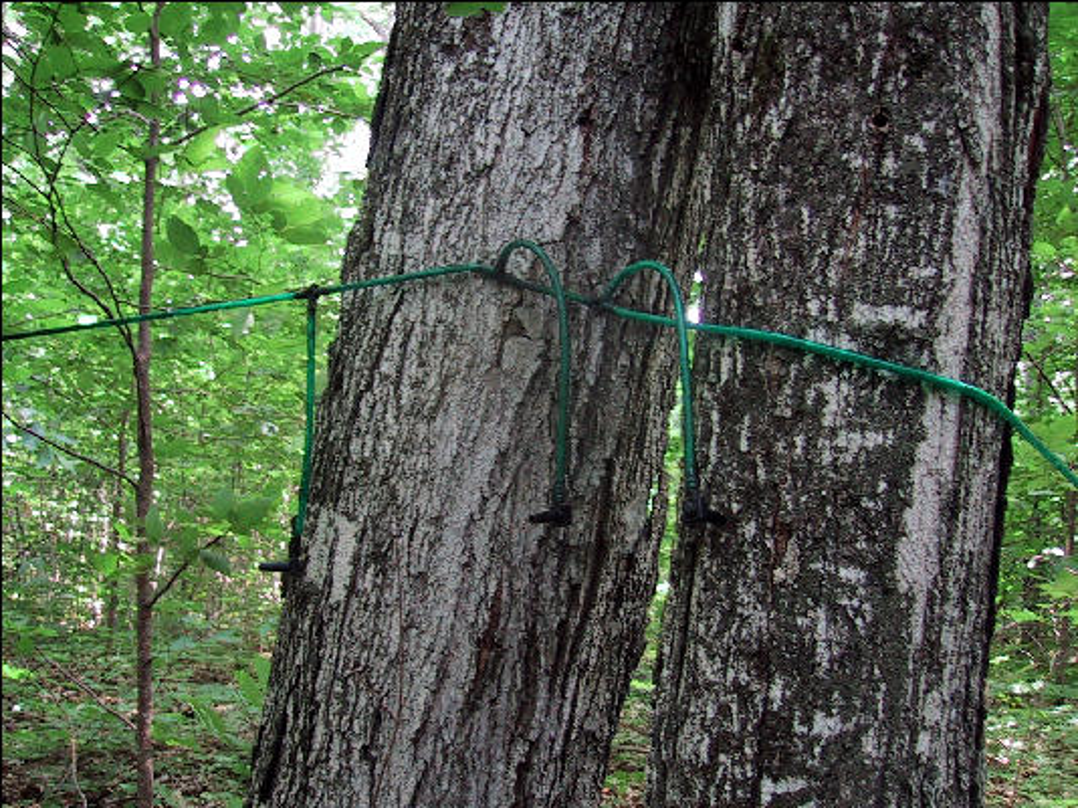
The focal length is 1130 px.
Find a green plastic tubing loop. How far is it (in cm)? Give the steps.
Pixel: (562, 378)
Endpoints: (531, 241), (566, 524)
Size in the image = sqrt((566 - 531)^2 + (524 - 241)^2) = 285 px
Physical size ≈ 30.0 cm
Depth = focal length * physical size / size in the image = 1130 * 30.0 / 285 = 118.9 cm
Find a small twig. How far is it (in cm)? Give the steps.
Pixel: (87, 689)
Endpoints: (39, 651), (134, 728)
Size in the image = sqrt((134 - 39)^2 + (728 - 651)^2) = 122 px
Physical size ≈ 20.9 cm
Depth = focal length * physical size / size in the image = 1130 * 20.9 / 122 = 193.6 cm
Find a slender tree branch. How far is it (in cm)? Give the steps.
Pixel: (265, 102)
Endpoints: (172, 144), (346, 65)
Size in the image = sqrt((346 - 172)^2 + (144 - 65)^2) = 191 px
Physical size ≈ 31.4 cm
Depth = focal length * physical size / size in the image = 1130 * 31.4 / 191 = 185.8 cm
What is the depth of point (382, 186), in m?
1.304
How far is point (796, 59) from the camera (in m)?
1.114
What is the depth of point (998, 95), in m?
1.090
